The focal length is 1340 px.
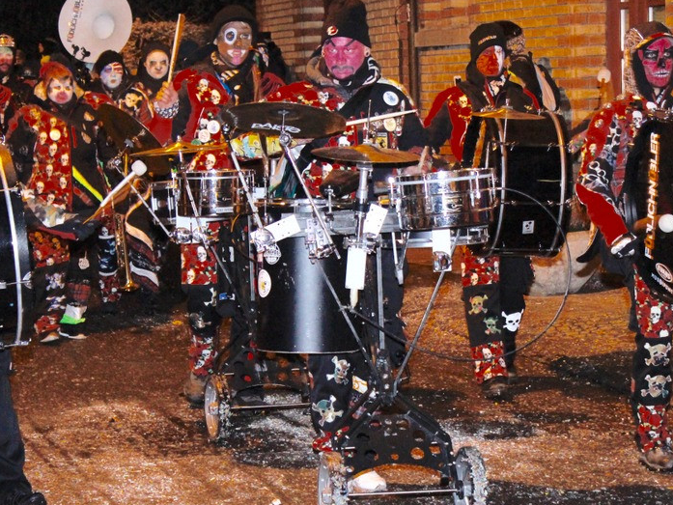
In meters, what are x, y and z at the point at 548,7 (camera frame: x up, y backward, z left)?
(2.13, -11.75, -1.85)

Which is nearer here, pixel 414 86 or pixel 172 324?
pixel 172 324

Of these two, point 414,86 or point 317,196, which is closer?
point 317,196

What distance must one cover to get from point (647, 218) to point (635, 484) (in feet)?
3.87

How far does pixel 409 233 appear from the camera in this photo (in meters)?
5.34

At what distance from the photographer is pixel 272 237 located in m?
5.19

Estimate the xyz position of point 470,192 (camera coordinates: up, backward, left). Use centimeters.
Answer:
(23, -514, -51)

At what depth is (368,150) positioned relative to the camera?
519 cm

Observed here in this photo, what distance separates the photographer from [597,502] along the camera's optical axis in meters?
5.63

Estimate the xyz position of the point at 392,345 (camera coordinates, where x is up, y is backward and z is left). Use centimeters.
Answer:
(-48, -700, -29)

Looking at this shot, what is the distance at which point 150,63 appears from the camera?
1090cm

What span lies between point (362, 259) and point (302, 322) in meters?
0.46

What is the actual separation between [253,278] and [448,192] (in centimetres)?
108

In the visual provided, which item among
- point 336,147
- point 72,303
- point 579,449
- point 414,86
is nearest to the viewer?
point 336,147

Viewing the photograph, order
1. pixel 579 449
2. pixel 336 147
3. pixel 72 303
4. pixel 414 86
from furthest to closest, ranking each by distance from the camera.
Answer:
pixel 414 86 → pixel 72 303 → pixel 579 449 → pixel 336 147

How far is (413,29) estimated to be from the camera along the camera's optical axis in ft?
46.4

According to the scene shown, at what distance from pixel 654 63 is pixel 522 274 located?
215cm

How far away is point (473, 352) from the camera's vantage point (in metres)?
7.69

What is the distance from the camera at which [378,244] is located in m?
5.24

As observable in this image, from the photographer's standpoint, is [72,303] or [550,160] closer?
[550,160]

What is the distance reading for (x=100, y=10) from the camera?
1432 centimetres

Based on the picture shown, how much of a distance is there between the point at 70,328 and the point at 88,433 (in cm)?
287

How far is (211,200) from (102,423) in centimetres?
166
